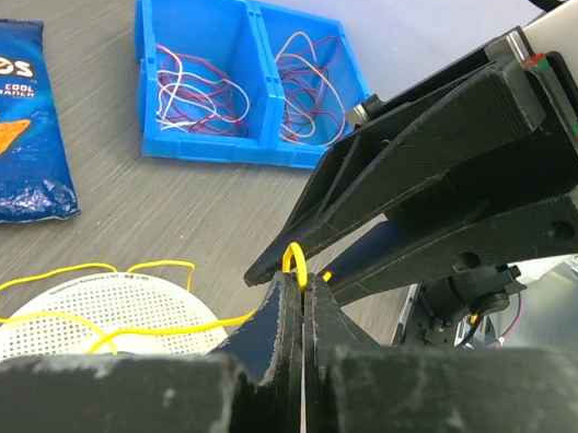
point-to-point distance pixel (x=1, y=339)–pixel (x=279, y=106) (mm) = 376
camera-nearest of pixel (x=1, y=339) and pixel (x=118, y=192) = pixel (x=1, y=339)
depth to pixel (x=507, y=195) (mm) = 146
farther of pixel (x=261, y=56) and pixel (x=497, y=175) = pixel (x=261, y=56)
